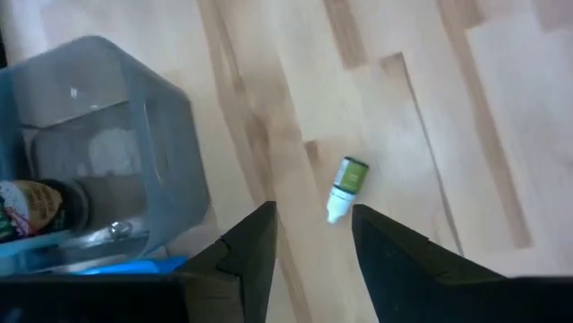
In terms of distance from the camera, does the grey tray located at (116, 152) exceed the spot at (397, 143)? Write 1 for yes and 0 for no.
1

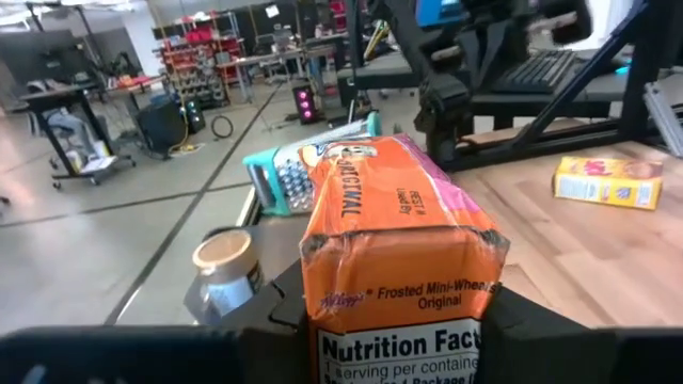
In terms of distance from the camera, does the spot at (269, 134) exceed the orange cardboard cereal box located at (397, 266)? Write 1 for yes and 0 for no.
1

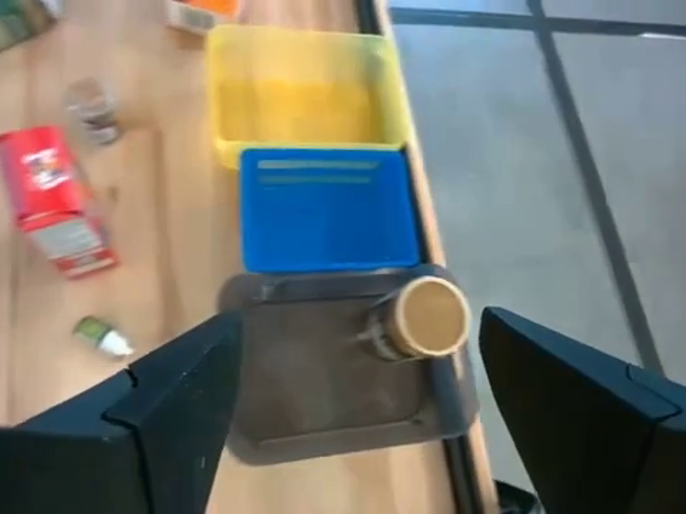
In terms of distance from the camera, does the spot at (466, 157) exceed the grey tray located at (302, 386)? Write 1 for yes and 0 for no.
1

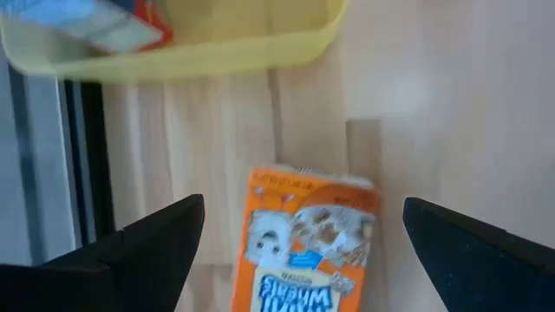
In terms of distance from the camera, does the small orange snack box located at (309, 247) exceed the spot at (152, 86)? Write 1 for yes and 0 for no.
0

